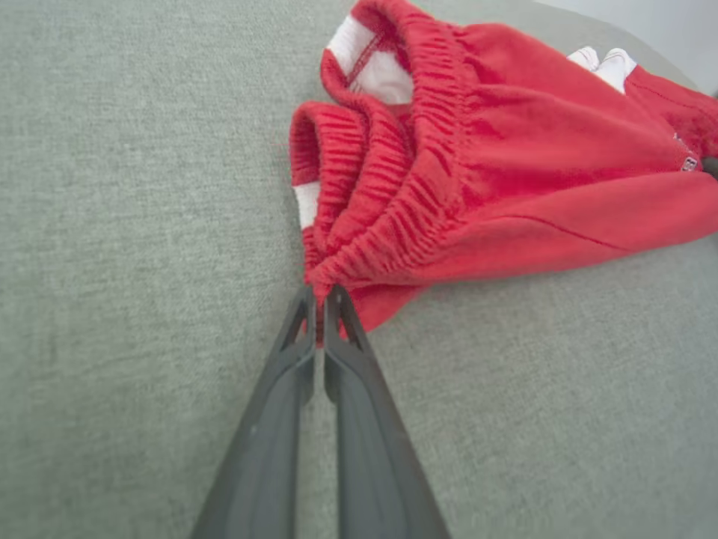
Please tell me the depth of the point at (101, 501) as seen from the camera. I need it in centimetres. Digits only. 7.4
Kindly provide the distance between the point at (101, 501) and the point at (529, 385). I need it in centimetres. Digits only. 12.7
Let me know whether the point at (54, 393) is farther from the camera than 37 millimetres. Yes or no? Yes
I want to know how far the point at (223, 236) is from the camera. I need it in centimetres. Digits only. 10.8
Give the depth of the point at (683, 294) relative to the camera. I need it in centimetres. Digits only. 18.9
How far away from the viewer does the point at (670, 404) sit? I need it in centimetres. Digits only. 15.8
